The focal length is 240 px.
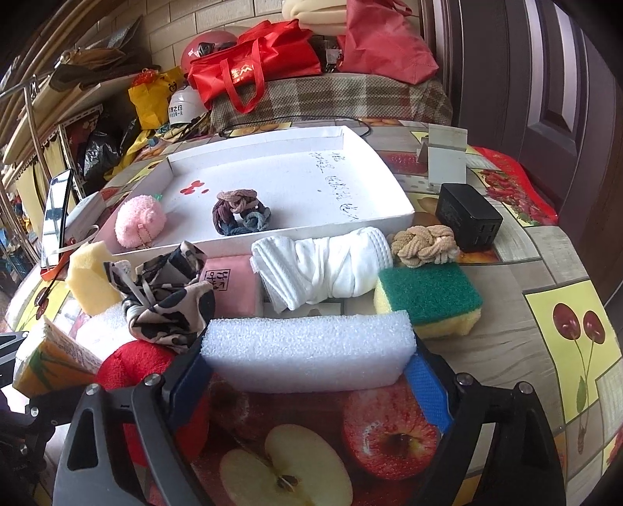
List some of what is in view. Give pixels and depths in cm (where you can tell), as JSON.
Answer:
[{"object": "white box", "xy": [393, 182], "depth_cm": 18.9}, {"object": "white foam block", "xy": [308, 350], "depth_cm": 8.8}, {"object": "table", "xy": [545, 272]}]

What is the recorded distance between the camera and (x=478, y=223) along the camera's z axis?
6.23 inches

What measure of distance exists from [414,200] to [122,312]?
299 millimetres

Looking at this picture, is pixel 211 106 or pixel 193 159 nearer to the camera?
pixel 193 159

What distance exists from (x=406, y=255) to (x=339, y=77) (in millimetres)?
634

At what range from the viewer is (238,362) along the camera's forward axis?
88 millimetres

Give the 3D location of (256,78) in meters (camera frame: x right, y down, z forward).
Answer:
(-0.141, -0.493, 0.489)

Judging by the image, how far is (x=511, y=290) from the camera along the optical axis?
5.68 inches

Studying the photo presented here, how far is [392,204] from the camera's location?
191 millimetres

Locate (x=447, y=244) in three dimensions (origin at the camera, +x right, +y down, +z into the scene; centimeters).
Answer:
(7.9, -1.1, 12.1)

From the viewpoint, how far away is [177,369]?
0.074 meters

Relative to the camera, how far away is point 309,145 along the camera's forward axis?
1.124 feet

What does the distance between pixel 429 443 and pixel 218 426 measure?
0.374 feet

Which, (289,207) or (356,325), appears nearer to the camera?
(356,325)

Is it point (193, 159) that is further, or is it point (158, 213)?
point (193, 159)

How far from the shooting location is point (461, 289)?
119 millimetres

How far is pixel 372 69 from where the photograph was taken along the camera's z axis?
472 mm

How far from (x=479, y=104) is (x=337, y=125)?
1.509 feet
